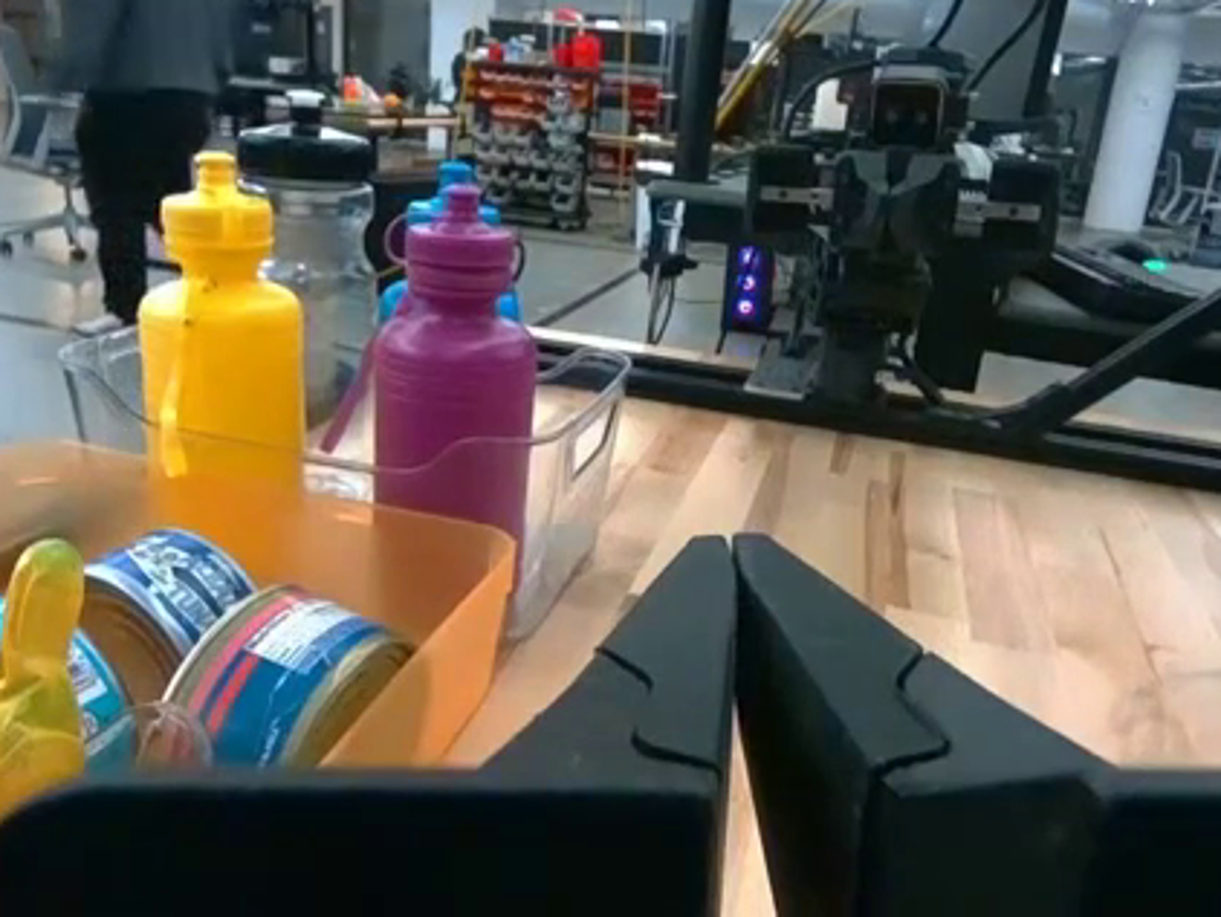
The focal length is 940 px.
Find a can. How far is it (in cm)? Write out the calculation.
Position in the image: (296, 660)
Edge pixels: (217, 622), (345, 730)
Size in the image = sqrt((345 - 217)^2 + (730 - 622)^2) = 167 px
Real size ≈ 5.0 cm
Distance = focal length * real size / size in the image = 940 * 5.0 / 167 = 28.1 cm
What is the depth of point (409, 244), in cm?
39.7
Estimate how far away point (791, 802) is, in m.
0.08
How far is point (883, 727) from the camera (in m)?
0.06
